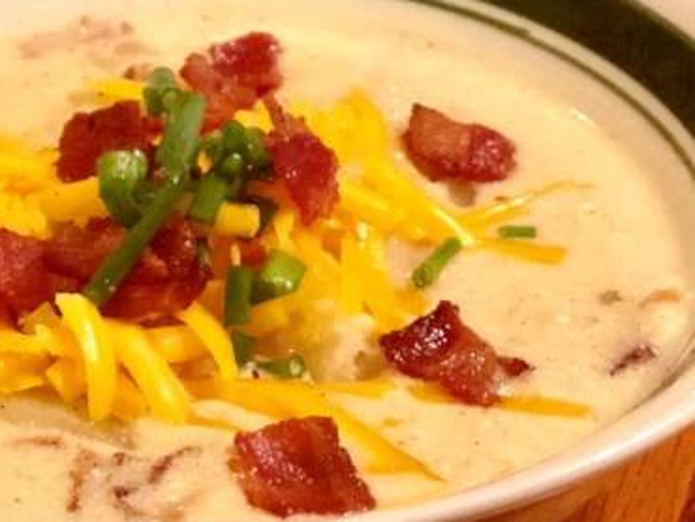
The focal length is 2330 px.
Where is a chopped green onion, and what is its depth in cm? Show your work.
Location: (134, 243)
Edge pixels: (92, 301), (181, 179)
Span in the image = √((181 − 92)² + (301 − 179)²) = 151 px
Physical span ≈ 2.1 cm
Depth = focal length × physical span / span in the image = 2330 × 2.1 / 151 = 32.4 cm
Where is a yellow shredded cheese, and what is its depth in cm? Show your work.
Location: (92, 352)
Edge pixels: (76, 293), (109, 414)
Span in the image = √((109 − 76)² + (414 − 293)²) = 125 px
Physical span ≈ 1.7 cm
Depth = focal length × physical span / span in the image = 2330 × 1.7 / 125 = 31.7 cm
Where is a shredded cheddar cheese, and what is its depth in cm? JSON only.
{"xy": [200, 327], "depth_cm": 32.0}
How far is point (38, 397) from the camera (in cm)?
32.4
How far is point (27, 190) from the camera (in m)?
0.35
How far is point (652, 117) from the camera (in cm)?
37.5
